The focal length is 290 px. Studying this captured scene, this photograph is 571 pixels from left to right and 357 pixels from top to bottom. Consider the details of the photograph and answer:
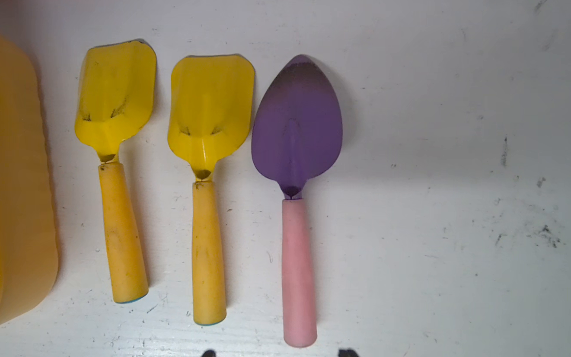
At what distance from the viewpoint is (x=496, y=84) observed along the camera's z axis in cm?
24.3

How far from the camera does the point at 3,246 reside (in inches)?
7.14

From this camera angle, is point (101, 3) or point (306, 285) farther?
point (101, 3)

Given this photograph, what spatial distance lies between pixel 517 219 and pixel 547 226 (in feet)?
0.076

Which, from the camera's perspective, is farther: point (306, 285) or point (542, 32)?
point (542, 32)

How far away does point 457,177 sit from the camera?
0.235m

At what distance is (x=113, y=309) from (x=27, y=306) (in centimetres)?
5.9

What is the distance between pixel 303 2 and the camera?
25.7 centimetres

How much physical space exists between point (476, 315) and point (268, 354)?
166mm

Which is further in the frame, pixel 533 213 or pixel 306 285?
pixel 533 213

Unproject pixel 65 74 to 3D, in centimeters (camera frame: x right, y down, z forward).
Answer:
(-19.7, -8.5, 25.8)

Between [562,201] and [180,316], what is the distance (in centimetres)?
31.5

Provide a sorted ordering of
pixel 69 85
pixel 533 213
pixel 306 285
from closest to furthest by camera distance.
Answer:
pixel 306 285
pixel 533 213
pixel 69 85

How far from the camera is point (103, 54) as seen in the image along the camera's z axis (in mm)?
244

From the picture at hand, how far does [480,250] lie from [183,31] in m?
0.297

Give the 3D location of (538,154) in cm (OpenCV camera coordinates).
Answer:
(19.7, -1.7, 23.6)

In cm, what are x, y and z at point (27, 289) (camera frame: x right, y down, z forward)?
(-19.0, 7.6, 20.2)

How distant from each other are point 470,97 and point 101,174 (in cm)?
29.4

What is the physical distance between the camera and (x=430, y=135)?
240mm

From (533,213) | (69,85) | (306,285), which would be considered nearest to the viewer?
(306,285)

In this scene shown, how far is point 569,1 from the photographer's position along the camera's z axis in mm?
248

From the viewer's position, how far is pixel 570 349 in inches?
8.66

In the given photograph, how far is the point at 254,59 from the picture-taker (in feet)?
0.831
